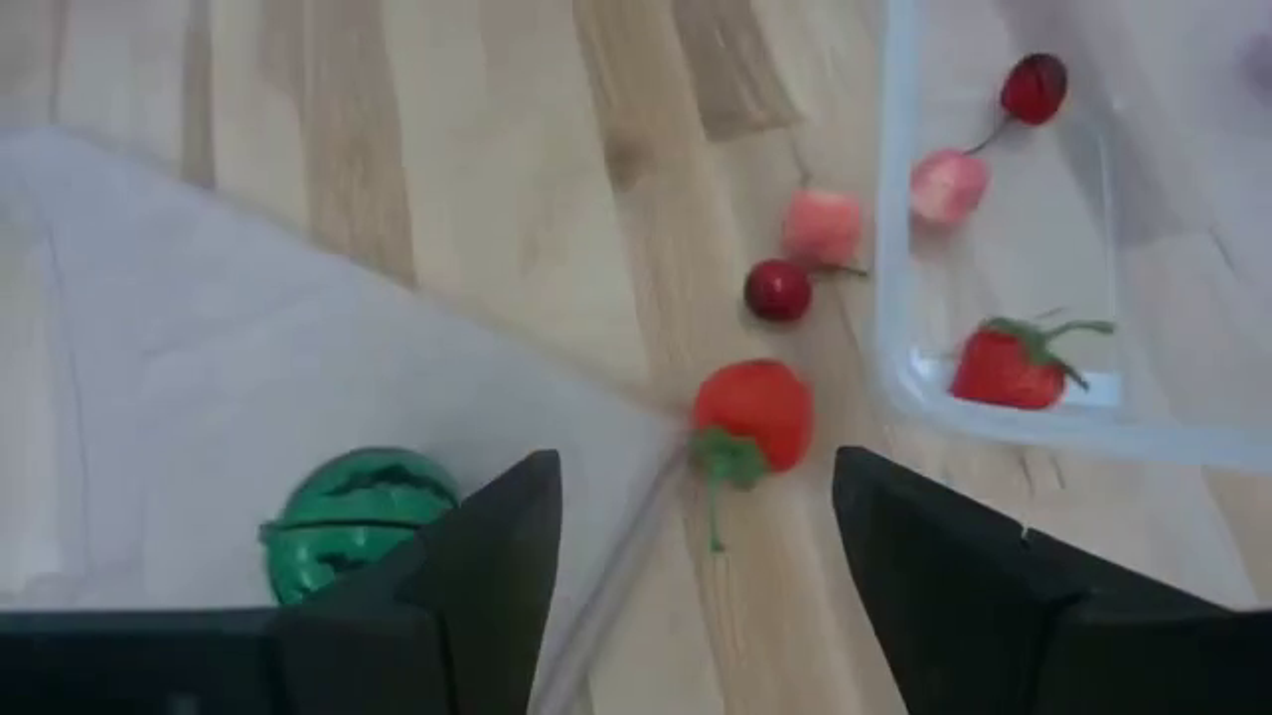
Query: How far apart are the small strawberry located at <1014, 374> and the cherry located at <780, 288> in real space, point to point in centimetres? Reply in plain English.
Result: Close to 8.0cm.
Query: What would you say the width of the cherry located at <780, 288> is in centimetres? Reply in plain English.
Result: Roughly 2.3cm.
